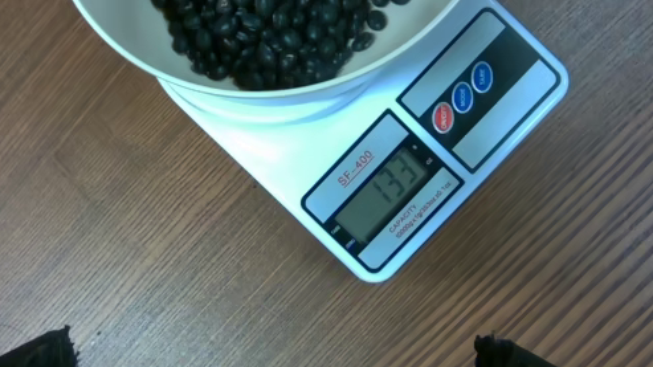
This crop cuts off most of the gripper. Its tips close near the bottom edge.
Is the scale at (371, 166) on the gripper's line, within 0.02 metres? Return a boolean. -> false
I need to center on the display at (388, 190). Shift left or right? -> right
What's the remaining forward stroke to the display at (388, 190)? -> 0.133 metres
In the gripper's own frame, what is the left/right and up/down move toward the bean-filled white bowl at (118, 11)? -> left: 0.070 metres / up: 0.066 metres
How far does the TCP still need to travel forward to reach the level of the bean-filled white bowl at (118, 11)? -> 0.125 metres
